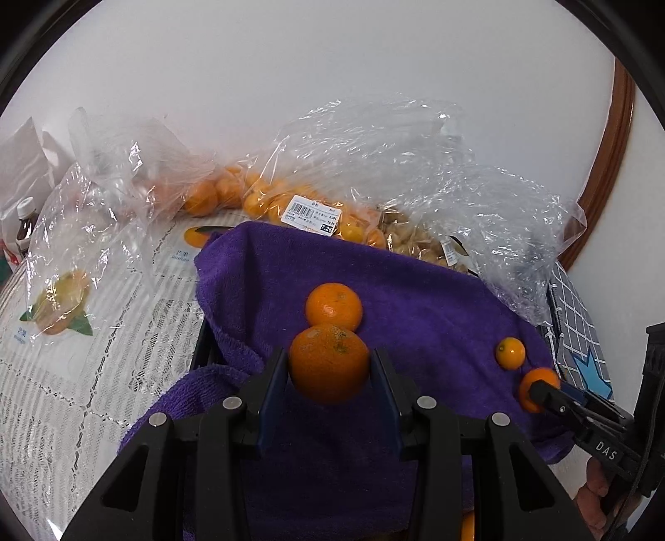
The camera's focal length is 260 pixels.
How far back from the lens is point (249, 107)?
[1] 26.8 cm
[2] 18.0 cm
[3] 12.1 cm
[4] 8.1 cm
1
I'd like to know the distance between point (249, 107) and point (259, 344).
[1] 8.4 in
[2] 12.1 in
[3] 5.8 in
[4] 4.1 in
2
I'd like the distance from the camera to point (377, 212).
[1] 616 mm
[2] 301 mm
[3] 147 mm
2
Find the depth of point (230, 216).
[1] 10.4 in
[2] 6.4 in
1
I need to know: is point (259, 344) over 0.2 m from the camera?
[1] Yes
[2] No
2
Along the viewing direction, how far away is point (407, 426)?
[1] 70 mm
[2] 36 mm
1
